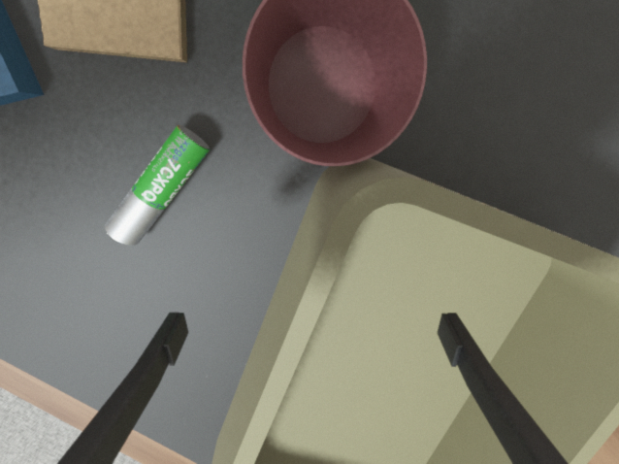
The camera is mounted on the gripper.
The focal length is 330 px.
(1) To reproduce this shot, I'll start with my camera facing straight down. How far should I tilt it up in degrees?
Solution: 18
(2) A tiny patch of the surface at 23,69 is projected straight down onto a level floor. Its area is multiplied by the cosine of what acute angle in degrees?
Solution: 90
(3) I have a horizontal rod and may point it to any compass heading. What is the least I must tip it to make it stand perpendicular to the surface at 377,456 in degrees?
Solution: 90
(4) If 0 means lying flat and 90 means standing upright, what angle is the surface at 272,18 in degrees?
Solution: 85
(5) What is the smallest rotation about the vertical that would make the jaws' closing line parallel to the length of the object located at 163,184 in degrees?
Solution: 49
